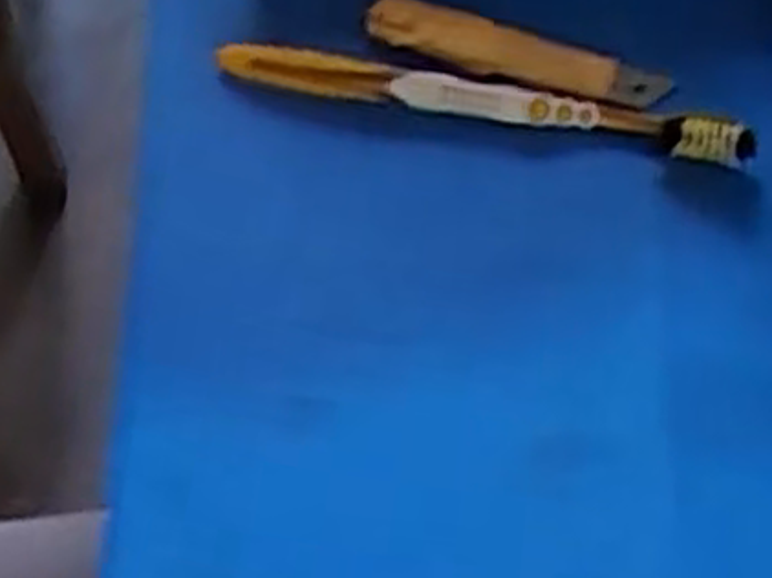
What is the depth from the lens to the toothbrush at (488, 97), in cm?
45.7
